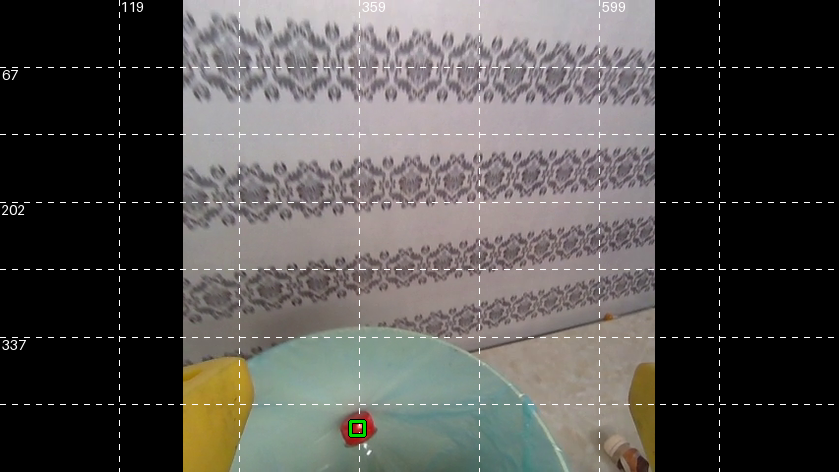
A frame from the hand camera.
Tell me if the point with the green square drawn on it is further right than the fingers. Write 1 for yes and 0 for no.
0
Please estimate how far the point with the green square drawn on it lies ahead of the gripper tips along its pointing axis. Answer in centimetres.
17.4 cm
